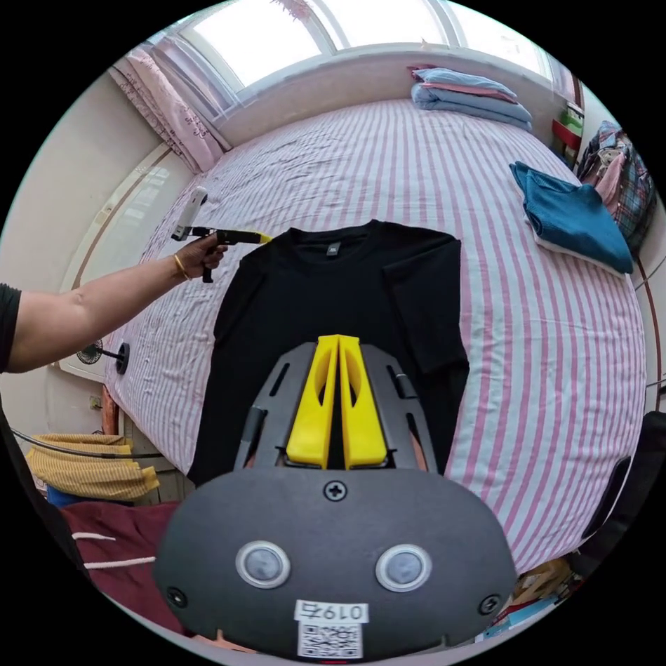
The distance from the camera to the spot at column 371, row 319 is 0.416 m.
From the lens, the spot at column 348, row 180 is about 0.601 m away.
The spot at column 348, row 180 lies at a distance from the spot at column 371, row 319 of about 0.567 m.
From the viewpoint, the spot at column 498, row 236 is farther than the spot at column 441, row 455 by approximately 0.078 m.
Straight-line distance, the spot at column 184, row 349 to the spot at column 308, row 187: 0.810 m.
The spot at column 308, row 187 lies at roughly 0.670 m from the camera.
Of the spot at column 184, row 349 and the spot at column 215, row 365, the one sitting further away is the spot at column 184, row 349.
